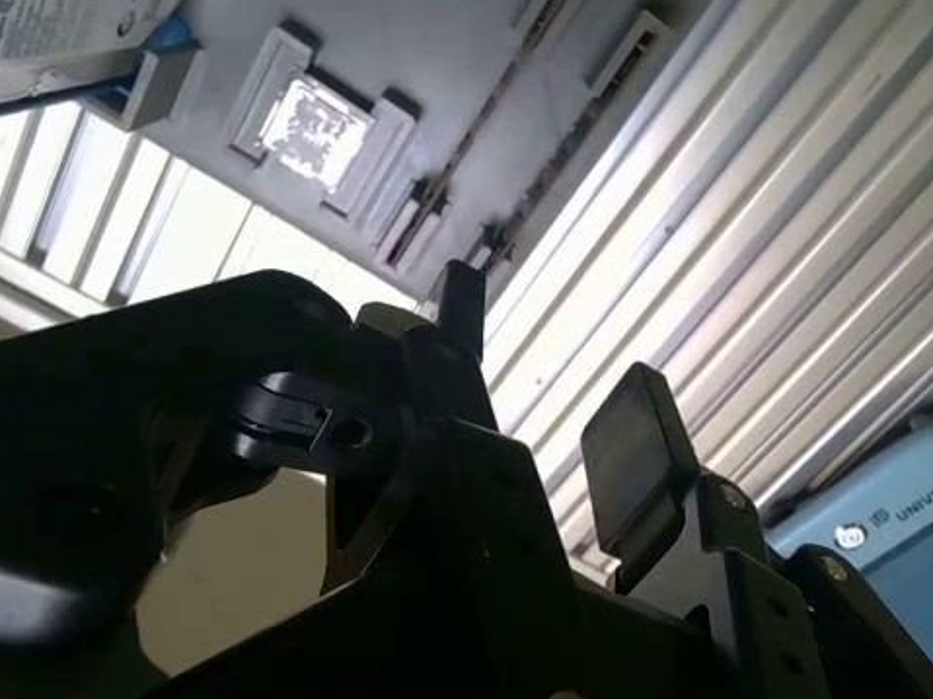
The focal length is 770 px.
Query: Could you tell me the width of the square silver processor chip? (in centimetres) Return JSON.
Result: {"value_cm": 3.8}
